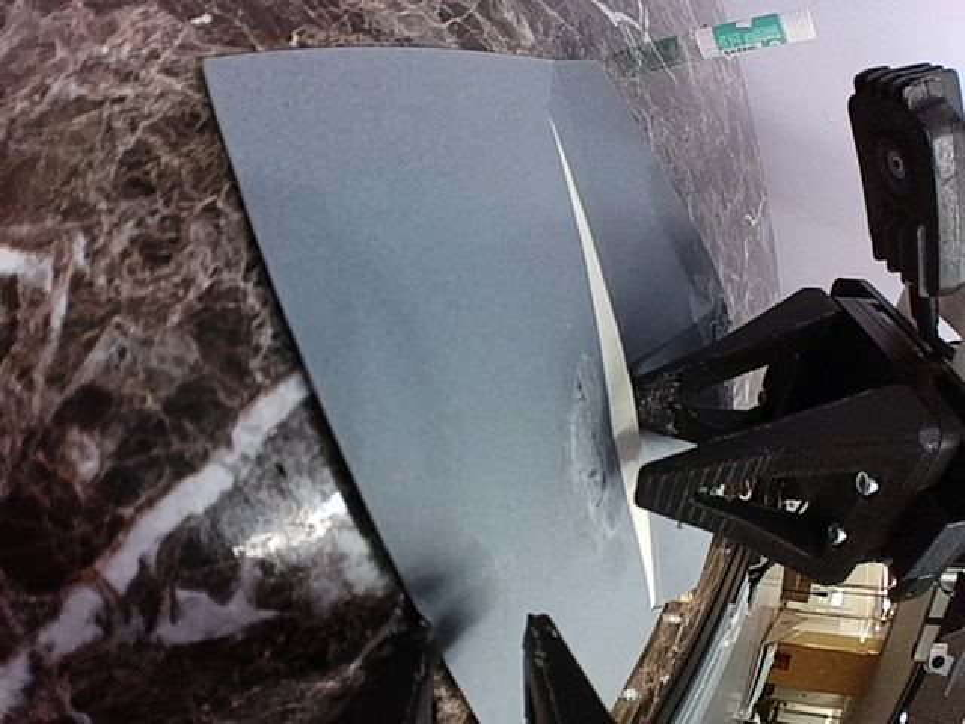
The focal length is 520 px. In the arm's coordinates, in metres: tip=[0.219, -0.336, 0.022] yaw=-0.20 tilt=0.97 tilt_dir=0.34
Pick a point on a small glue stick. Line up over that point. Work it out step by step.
Small glue stick: at (778, 29)
Going straight down, the gripper lands at: (445, 625)
Offset right in the picture ≈ 0.262 m
Offset up in the picture ≈ 0.283 m
Picture right, in the arm's axes = (cos(yaw), sin(yaw)) = (cos(-0.20), sin(-0.20)) = (0.980, -0.199)
Picture up, in the arm's axes = (-sin(yaw), cos(yaw)) = (0.199, 0.980)
Move = offset right × picture right + offset up × picture up = 0.262 × (0.980, -0.199) + 0.283 × (0.199, 0.980) = (0.313, 0.225) m
Goal = tip + move = (0.219, -0.336) + (0.313, 0.225) = (0.532, -0.111) m
Distance to move = √(0.313² + 0.225²) = 0.385 m
Already lined up (within 0.02 m)? 0.385 ≥ 0.02, so no
